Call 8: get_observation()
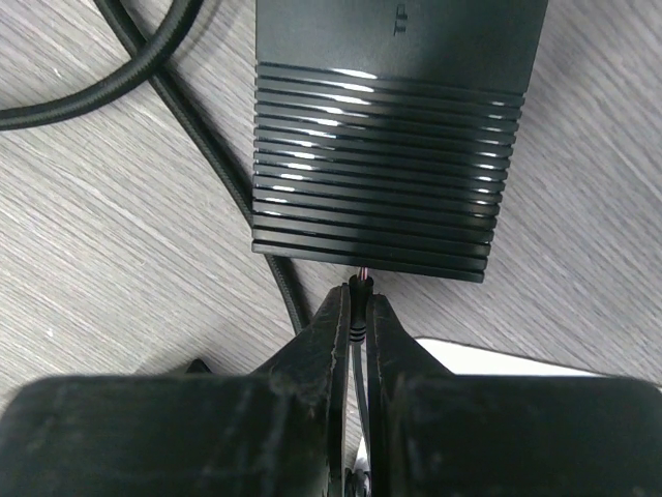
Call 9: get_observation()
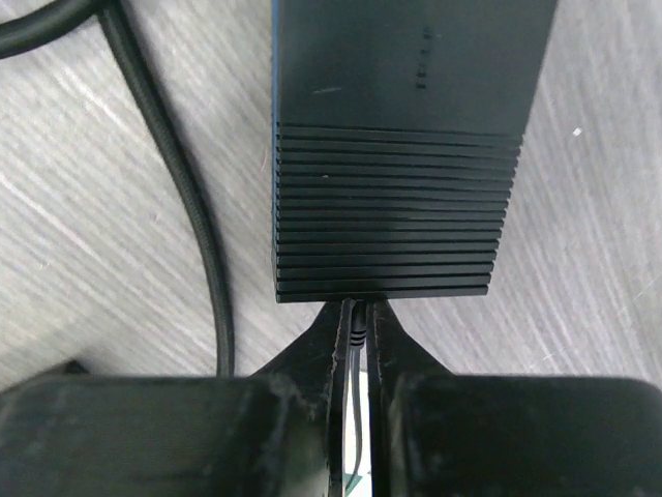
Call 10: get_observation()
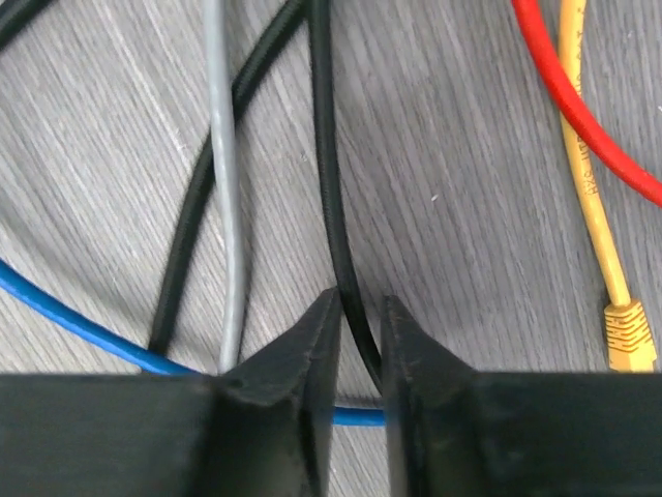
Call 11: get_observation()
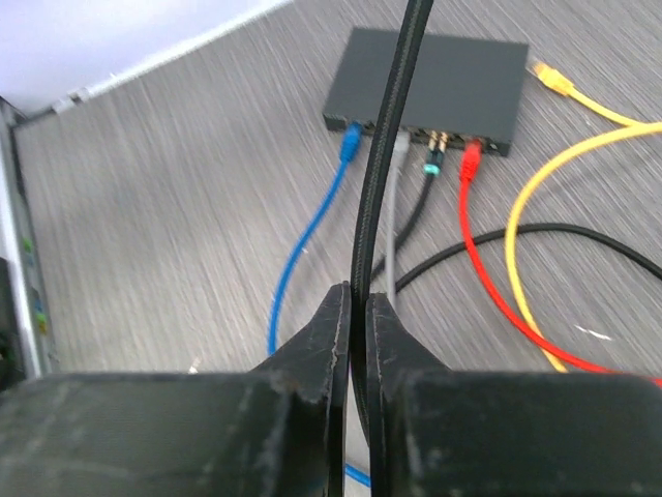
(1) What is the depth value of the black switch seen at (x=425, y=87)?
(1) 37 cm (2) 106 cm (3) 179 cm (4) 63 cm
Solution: 1
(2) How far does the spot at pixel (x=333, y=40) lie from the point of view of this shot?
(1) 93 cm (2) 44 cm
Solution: 2
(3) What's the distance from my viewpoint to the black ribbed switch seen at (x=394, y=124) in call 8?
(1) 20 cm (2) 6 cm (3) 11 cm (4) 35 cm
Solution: 3
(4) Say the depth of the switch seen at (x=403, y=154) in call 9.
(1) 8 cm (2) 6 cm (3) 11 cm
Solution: 3
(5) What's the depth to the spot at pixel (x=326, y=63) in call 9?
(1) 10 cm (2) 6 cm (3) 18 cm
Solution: 1
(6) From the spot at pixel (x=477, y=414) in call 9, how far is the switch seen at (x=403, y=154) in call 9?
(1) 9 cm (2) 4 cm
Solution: 1
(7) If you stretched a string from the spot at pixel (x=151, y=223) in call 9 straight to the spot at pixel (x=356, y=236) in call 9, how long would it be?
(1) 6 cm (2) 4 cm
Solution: 1
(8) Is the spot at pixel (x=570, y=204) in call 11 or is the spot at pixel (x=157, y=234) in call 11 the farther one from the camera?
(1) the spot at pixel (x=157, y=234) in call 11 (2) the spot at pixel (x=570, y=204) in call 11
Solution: 1
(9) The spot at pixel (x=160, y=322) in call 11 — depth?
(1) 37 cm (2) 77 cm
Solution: 1
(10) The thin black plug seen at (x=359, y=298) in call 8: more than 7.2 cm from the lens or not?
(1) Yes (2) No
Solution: 1
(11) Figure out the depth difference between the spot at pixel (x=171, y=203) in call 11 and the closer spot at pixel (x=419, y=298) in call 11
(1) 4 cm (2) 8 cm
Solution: 2
